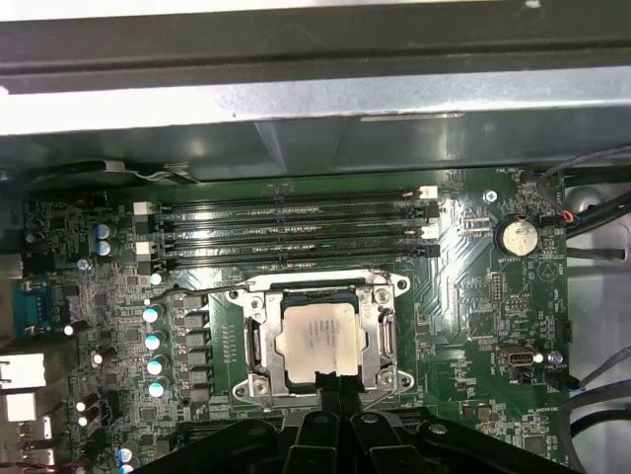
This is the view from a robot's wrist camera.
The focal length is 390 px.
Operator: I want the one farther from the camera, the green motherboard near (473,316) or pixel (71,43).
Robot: That would be the green motherboard near (473,316).
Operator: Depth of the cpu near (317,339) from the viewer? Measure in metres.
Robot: Approximately 0.215 m.
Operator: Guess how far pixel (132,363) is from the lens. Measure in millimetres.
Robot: Depth: 222 mm.
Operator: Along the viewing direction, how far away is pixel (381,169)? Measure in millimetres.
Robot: Estimated at 214 mm.
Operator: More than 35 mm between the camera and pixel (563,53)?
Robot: yes
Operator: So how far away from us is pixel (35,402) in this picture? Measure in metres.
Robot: Somewhere near 0.194 m.
